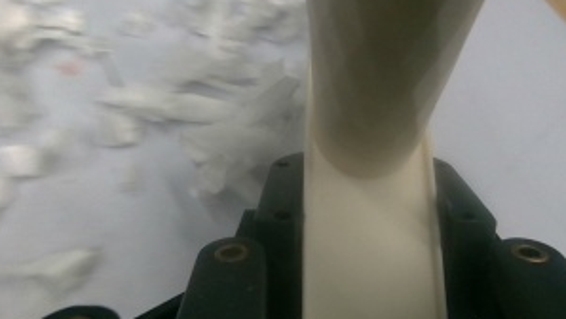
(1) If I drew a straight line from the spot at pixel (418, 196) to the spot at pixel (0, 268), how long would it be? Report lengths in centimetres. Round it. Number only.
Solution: 12
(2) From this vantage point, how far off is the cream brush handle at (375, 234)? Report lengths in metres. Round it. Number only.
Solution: 0.08
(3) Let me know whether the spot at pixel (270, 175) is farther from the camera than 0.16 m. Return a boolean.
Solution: false
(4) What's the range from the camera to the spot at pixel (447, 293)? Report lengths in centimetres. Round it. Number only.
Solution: 8
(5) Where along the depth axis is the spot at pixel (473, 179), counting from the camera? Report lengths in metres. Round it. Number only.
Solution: 0.19
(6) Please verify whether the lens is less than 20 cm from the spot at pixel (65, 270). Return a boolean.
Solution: true
